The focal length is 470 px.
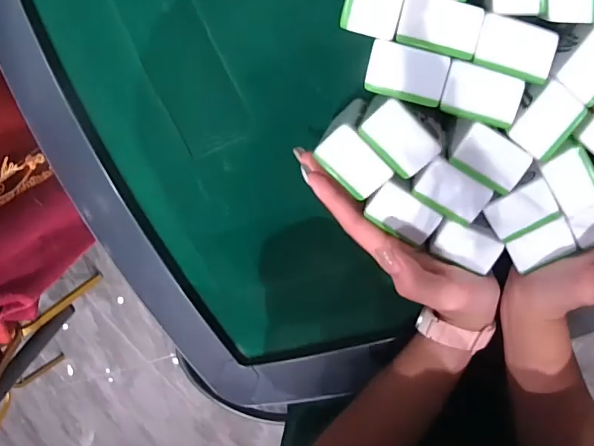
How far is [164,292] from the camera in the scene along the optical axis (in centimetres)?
43.2

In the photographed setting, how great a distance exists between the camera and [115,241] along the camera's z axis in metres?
0.421

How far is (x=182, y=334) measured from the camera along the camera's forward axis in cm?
46.1

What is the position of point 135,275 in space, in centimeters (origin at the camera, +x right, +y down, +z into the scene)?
(-15.8, 5.2, 43.6)

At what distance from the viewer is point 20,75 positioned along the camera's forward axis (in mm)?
360

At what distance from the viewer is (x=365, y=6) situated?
220 mm

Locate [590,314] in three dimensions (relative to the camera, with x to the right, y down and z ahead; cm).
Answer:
(26.2, 8.8, 35.9)

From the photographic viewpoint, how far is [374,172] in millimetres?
265

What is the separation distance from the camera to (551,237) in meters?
0.259

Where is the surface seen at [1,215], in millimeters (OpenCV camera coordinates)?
(-464, -4, 626)

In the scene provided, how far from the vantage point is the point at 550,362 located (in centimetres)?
27.4

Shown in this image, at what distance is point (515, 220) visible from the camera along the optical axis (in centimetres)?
25.8
